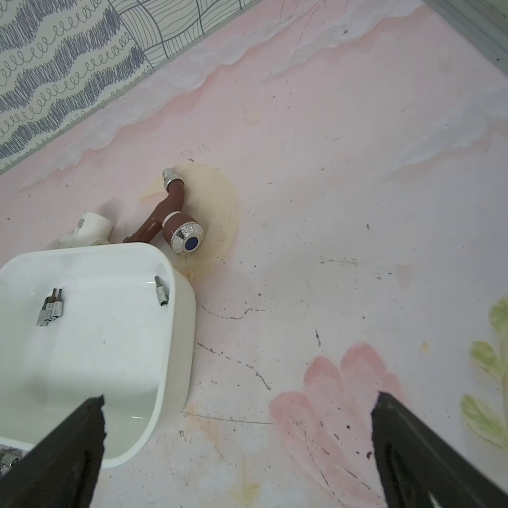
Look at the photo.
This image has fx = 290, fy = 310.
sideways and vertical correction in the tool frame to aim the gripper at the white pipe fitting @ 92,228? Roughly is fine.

left by 172 millimetres; down by 44 millimetres

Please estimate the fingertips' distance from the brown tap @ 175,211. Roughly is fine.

250 millimetres

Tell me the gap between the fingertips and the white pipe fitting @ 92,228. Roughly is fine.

305 millimetres

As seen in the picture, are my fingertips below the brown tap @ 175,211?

yes

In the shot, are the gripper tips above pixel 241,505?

yes

